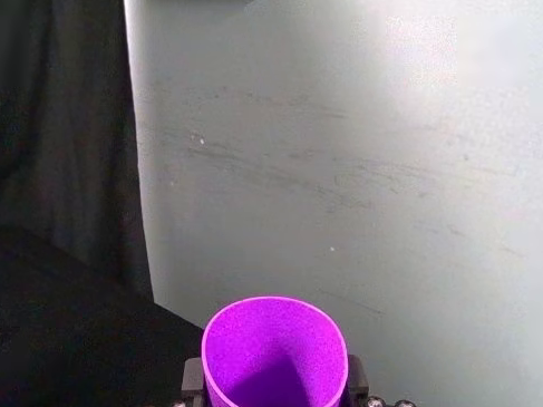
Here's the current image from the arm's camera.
- Please report the distance between the lens and pixel (451,162).
- 65.6 centimetres
- Camera distance of pixel (338,245)?
- 79.0 centimetres
- Judging from the image, how far is pixel (234,39) from pixel (10,1)?
- 40.4 centimetres
- Distance, pixel (151,206) to pixel (338,245)?
- 48.7 centimetres
- What distance separates pixel (234,39) from the camera?
- 80.5 centimetres
